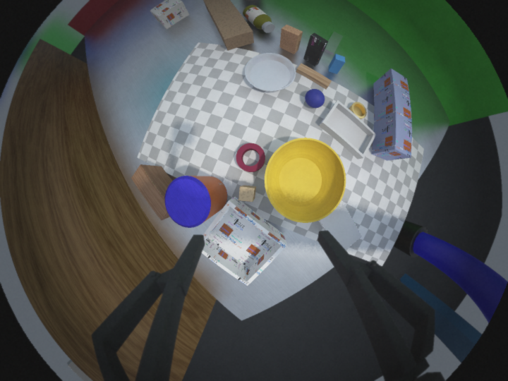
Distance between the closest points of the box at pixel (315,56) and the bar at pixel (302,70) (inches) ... 1.0
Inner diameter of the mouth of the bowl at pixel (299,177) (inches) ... 5.2
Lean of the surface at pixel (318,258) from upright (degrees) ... 90
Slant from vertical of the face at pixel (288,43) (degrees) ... 0
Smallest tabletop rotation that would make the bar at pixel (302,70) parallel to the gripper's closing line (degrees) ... 33
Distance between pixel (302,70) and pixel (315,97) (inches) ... 3.3
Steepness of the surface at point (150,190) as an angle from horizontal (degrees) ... 0
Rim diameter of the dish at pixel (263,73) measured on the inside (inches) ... 4.0
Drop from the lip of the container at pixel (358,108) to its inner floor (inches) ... 0.5
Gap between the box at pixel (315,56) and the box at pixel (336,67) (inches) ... 1.0
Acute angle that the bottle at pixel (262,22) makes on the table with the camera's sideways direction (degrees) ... 63
